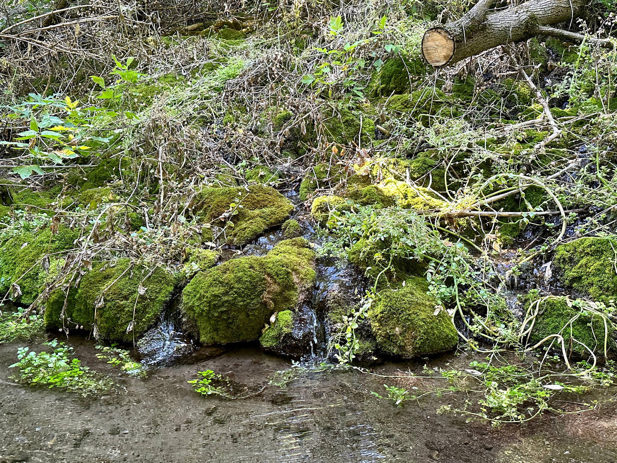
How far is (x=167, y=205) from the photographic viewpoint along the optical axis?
4.91 meters

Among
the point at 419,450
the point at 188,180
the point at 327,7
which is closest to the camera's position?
the point at 419,450

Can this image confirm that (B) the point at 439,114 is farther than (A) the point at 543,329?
Yes

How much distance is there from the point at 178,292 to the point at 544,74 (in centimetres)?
590

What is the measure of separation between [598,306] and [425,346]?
132 cm

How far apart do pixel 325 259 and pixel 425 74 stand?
11.7ft

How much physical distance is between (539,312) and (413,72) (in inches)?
161

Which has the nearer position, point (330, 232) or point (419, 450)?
point (419, 450)

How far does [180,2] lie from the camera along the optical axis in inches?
335

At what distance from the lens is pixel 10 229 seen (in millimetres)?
5097

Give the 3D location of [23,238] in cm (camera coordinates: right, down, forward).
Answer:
(-297, 7, 496)

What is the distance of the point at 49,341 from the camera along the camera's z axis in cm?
397

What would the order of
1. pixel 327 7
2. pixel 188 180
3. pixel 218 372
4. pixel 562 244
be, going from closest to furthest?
pixel 218 372 < pixel 562 244 < pixel 188 180 < pixel 327 7

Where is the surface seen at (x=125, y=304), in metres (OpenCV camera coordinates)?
(-1.55, 0.62, 4.04)

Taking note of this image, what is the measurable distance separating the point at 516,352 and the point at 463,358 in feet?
1.33

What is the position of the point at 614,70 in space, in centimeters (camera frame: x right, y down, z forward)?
(347, -183, 539)

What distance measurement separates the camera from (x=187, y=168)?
5.68 metres

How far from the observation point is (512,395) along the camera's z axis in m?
3.02

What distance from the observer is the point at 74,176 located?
6.09 meters

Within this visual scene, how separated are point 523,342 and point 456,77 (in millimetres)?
4105

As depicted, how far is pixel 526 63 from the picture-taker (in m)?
6.66

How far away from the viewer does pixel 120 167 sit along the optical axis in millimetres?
5862
